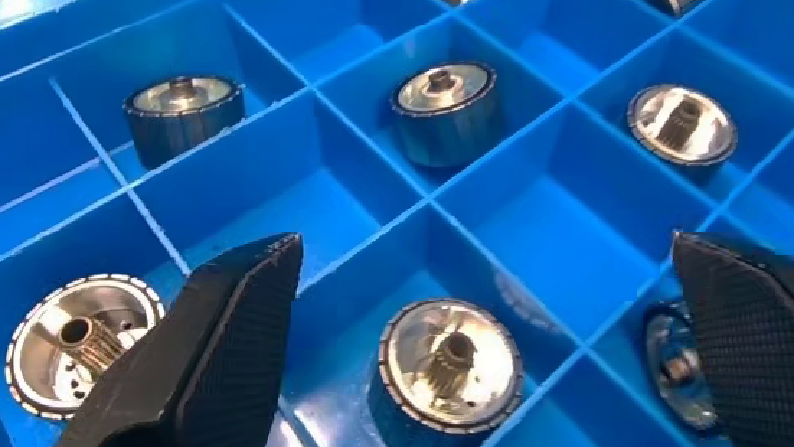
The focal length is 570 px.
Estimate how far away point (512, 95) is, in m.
0.191
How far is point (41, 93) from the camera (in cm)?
15.6
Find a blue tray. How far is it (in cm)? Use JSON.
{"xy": [546, 206], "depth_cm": 19.1}
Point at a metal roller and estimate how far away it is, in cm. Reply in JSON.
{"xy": [447, 379], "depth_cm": 13.0}
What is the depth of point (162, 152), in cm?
16.7
